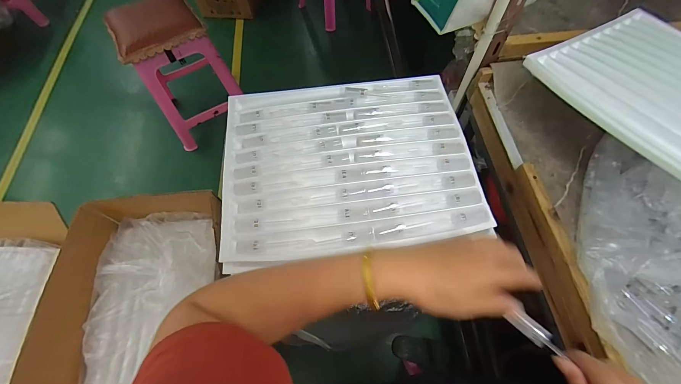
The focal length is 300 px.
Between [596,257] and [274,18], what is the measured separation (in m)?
1.921

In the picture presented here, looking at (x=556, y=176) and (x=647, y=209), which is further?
(x=556, y=176)

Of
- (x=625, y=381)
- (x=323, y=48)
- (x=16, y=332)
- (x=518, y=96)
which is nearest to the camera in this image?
(x=625, y=381)

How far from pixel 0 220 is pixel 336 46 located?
1.532 m

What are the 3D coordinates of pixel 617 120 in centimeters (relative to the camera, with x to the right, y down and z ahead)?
(41.0, -10.6, 43.7)

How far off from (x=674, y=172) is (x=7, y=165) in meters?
2.214

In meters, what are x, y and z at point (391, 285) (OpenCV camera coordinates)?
(0.046, 0.084, 0.265)

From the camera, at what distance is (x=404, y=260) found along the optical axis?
0.890ft

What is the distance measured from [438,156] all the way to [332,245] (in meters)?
0.220

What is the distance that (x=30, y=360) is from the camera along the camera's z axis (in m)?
0.576

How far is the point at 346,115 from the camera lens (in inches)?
20.09

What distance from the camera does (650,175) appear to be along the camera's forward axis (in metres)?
0.427

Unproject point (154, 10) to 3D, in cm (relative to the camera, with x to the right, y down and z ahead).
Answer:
(-64.1, -62.7, 102.0)

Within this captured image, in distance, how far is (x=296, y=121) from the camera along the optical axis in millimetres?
508

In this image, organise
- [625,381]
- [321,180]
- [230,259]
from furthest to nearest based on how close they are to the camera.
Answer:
1. [321,180]
2. [230,259]
3. [625,381]

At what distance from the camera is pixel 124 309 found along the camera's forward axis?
0.700 metres

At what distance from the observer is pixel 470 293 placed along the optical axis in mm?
260

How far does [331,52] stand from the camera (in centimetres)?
162.1

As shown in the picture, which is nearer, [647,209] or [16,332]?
[647,209]

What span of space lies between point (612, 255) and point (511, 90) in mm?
372

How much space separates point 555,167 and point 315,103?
43.6cm

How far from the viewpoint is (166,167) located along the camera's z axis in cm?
134.3

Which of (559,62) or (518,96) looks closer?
(559,62)
